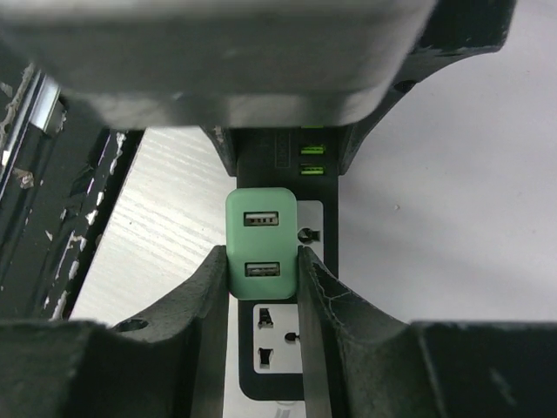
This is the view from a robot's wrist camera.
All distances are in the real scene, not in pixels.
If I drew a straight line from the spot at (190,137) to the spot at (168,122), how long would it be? It comes to 7.0 in.
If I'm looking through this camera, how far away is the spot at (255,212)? It's 5.2 in away.
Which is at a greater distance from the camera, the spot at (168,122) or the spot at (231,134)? The spot at (231,134) is further away.
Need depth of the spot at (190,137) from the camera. Approximately 8.5 in.
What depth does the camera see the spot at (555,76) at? Looks like 8.2 in.
